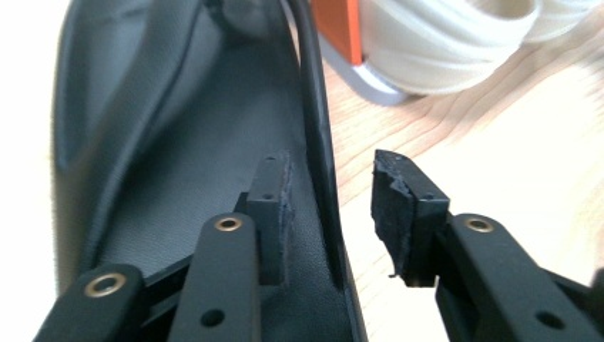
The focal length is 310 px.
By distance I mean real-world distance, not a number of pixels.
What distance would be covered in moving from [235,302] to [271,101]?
13.3cm

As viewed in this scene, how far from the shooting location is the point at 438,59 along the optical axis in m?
0.156

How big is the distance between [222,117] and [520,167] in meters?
0.186

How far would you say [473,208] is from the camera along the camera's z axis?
0.567ft

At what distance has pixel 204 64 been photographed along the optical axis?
0.171 meters

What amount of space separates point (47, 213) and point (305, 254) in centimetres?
10.6

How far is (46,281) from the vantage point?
11.4 cm

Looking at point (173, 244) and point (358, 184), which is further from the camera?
point (358, 184)

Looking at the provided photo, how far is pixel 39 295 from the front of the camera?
4.40 inches

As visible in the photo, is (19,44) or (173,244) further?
(19,44)

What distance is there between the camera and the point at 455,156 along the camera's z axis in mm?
188

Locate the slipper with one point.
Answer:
(318, 134)

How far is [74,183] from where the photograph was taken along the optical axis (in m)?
0.115

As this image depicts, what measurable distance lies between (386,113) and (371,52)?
0.123ft

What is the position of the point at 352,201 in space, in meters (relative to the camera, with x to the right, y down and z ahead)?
(0.026, 0.015, 0.157)

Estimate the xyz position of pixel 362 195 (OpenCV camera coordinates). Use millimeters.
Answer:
(31, 13, 160)

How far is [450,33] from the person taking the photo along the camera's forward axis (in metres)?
0.147

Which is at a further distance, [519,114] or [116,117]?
[519,114]
